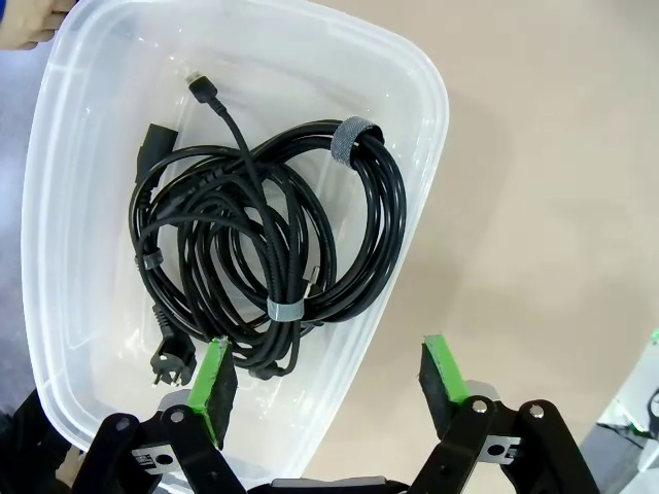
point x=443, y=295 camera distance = 0.30 metres.
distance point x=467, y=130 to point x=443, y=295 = 0.13 metres.
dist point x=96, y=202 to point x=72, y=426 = 0.18 metres.
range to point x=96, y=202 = 0.23 metres.
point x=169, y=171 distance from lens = 0.25 metres.
